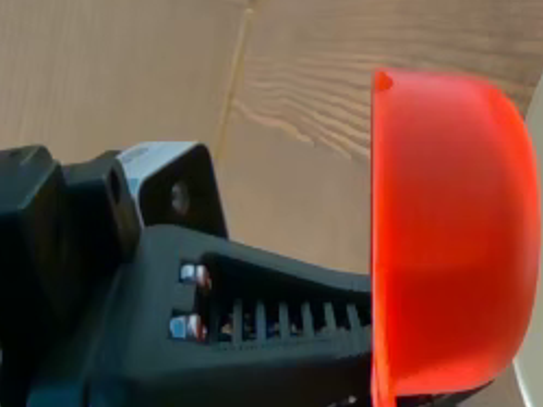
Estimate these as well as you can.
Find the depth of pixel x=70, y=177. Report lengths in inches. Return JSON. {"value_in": 5.7}
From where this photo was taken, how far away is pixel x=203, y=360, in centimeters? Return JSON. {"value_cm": 11.6}
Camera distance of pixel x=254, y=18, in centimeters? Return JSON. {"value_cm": 84.8}
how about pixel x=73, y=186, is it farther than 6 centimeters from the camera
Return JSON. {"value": true}
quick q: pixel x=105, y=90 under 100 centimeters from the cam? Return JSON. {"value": true}
